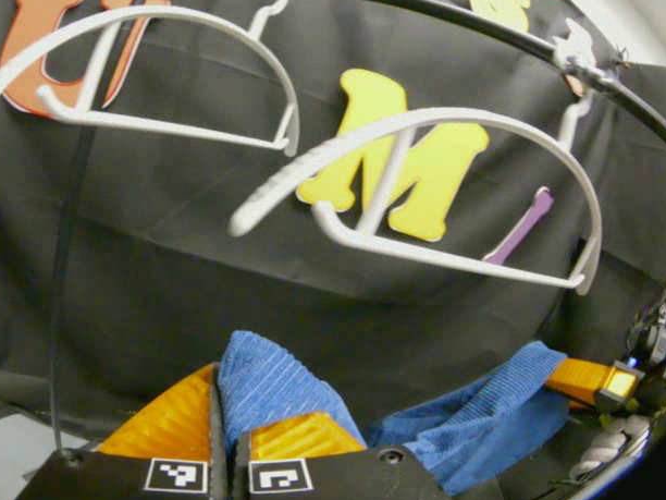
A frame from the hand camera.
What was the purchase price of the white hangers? Cannot be determined from the photo.
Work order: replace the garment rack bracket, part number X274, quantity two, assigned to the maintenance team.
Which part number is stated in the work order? The part number stated is X274.
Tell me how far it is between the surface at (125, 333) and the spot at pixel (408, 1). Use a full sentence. Measured point to point, the surface at (125, 333) and the spot at pixel (408, 1) are 0.701 meters apart.
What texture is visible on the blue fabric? The blue fabric has a ribbed texture resembling corduroy.
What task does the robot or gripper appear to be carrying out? It appears to be handling a piece of fabric, possibly to place it on a hanger.
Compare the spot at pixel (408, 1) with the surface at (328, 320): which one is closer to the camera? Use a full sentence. Depth-wise, of the spot at pixel (408, 1) and the surface at (328, 320), the nearer is the spot at pixel (408, 1).
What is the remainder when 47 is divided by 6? The remainder is 5.
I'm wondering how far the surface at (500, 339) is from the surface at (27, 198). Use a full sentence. Measured in 3D, the distance from the surface at (27, 198) to the surface at (500, 339) is 1.174 meters.
